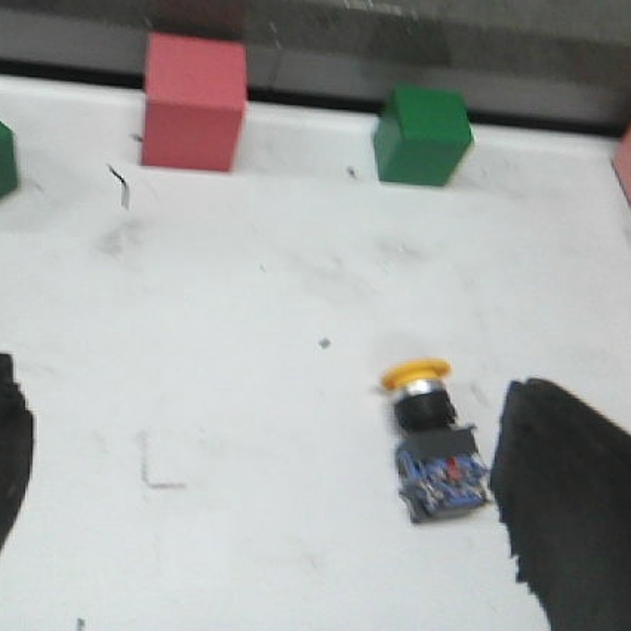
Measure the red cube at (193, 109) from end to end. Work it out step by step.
Actual size ~ 8.0 cm
Opposite edges: (189, 168), (199, 38)
Size in the image = sqrt((199 - 189)**2 + (168 - 38)**2) = 130 px
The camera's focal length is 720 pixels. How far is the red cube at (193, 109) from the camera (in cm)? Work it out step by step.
Depth = focal length * actual size / size in the image = 720 * 8.0 / 130 = 44.3 cm
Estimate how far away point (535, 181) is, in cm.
52.4
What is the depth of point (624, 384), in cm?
43.3
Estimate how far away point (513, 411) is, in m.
0.102
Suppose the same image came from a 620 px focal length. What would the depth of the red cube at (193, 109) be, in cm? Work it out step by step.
Depth = focal length * actual size / size in the image = 620 * 8.0 / 130 = 38.2 cm
